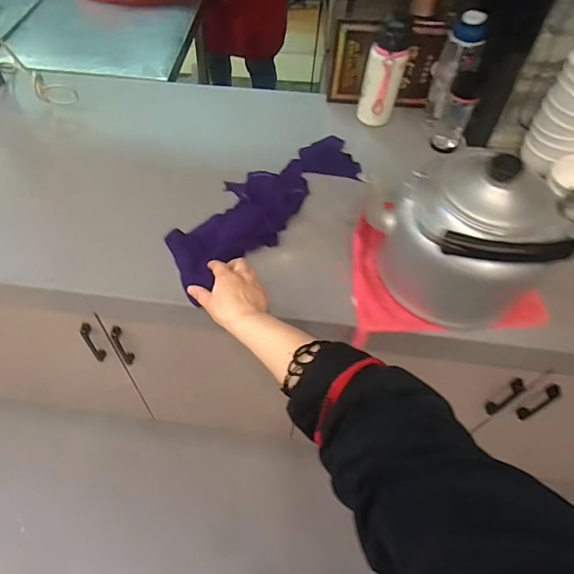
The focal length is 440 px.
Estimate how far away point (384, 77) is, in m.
0.837
